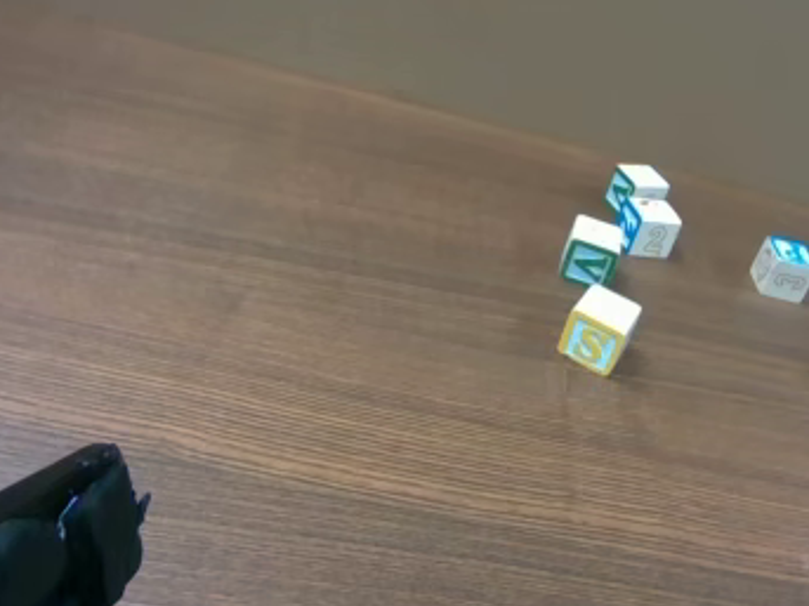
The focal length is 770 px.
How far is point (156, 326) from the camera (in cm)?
34.0
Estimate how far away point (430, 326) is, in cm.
39.2
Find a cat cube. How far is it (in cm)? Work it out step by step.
Pixel: (604, 317)
Opposite edges: (580, 365), (616, 293)
Size in pixels = √((616 − 580)² + (365 − 293)²) = 80 px
Actual size ≈ 4.2 cm
Distance = focal length × actual size ÷ size in pixels = 770 × 4.2 ÷ 80 = 40.4 cm
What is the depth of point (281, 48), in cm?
60.4
